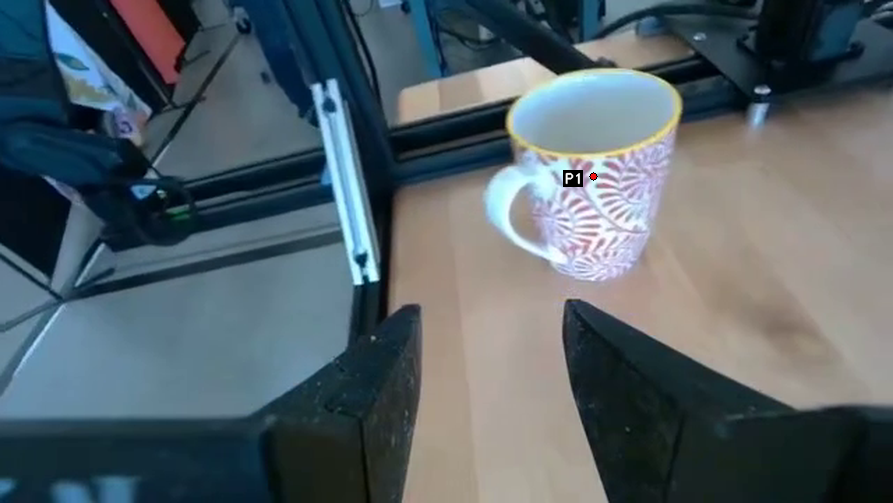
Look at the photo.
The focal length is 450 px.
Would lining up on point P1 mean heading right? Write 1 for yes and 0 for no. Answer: 1
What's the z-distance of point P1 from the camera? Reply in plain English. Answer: From the viewpoint of this photo, point P1 is 21.9 centimetres away.
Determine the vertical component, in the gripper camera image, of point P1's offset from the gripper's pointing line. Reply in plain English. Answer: For the arm to point straight at point P1, its up/down shift in the gripper's own frame is 1.3 centimetres up.
